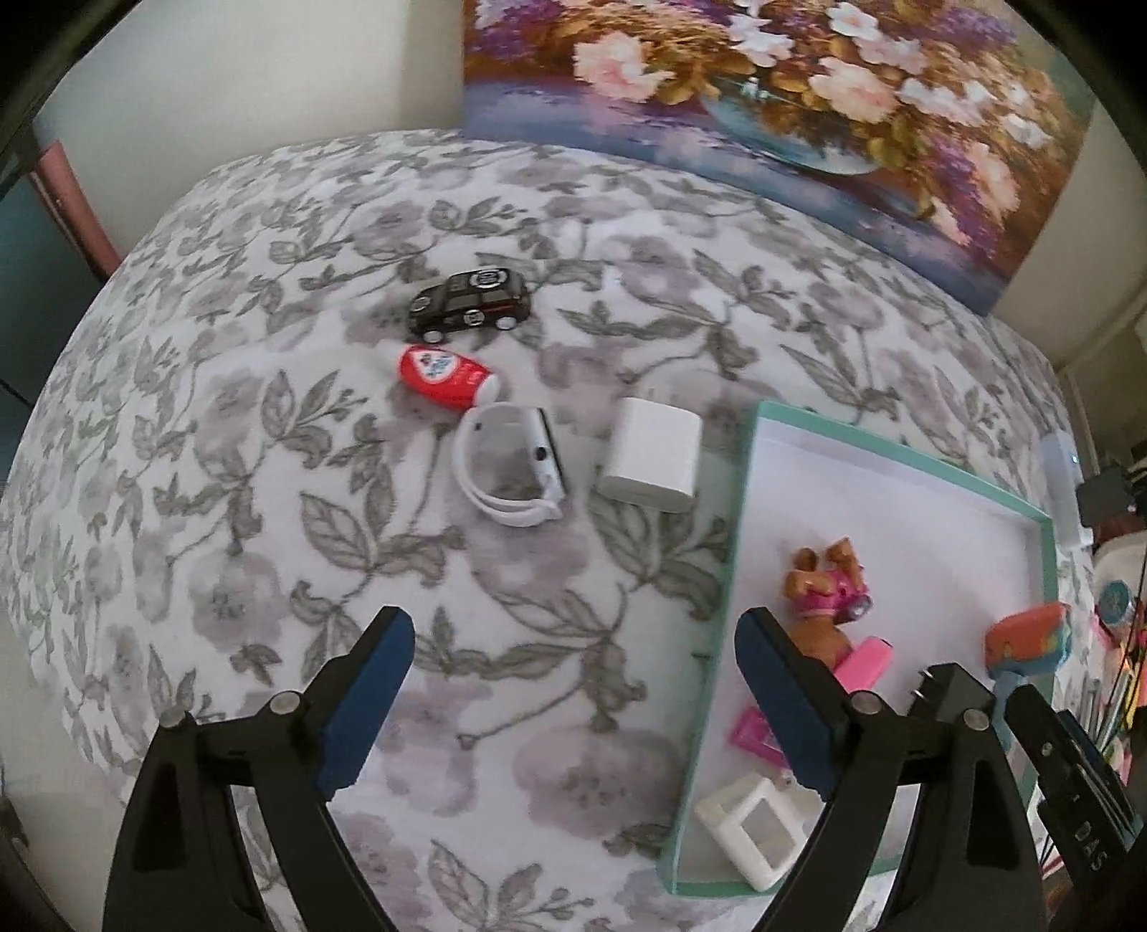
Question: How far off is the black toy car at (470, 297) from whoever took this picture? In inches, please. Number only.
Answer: 8.7

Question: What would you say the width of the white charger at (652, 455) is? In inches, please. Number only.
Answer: 1.6

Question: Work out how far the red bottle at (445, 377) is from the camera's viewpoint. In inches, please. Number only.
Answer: 8.2

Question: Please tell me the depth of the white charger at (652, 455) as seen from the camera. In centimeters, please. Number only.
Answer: 18.9

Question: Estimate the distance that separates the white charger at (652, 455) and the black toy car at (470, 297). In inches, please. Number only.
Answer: 5.2

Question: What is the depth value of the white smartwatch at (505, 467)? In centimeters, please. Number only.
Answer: 21.2

